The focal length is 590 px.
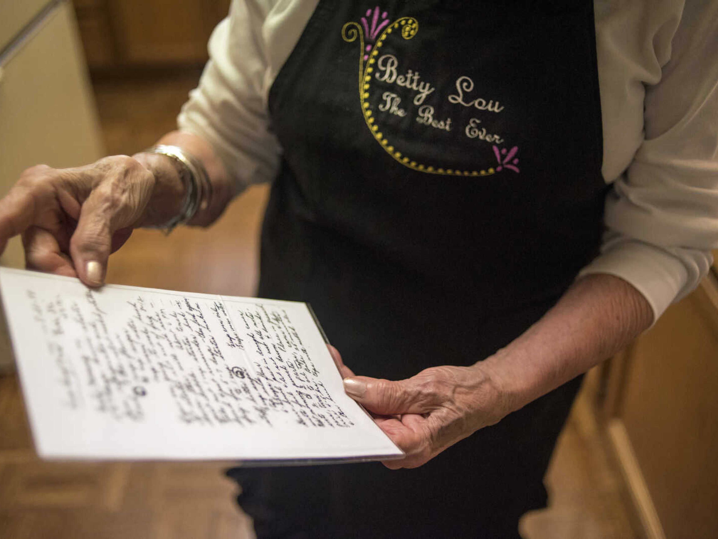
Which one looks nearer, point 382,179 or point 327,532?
point 382,179

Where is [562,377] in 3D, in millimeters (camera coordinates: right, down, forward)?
(197, 105, 571)

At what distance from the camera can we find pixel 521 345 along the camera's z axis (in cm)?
57

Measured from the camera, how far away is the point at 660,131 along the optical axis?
52 cm

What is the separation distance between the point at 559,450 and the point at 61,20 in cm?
159

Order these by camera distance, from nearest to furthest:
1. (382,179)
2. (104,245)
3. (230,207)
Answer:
(104,245), (382,179), (230,207)

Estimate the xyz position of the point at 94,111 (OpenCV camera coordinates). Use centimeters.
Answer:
(-80, -47, 176)

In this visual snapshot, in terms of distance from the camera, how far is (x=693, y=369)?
2.95ft

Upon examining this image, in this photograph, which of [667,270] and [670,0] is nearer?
[670,0]

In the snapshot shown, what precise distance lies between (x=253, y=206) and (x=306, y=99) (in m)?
1.49

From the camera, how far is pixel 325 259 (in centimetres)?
65

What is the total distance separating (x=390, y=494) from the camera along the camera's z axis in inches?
25.6

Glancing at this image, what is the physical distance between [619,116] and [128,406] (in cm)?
44

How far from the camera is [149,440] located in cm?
33

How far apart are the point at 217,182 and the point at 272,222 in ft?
0.26

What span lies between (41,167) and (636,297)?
1.76 ft

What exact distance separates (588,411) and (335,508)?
36.4 inches

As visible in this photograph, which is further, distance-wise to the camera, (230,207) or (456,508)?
(230,207)

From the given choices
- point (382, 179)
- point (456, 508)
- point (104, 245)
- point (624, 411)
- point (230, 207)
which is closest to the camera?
point (104, 245)

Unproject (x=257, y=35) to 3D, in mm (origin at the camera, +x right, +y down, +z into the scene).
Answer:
(-107, -246, 616)

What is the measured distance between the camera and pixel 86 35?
2.61 m

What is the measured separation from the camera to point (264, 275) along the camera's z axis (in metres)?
0.75

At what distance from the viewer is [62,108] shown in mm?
1483
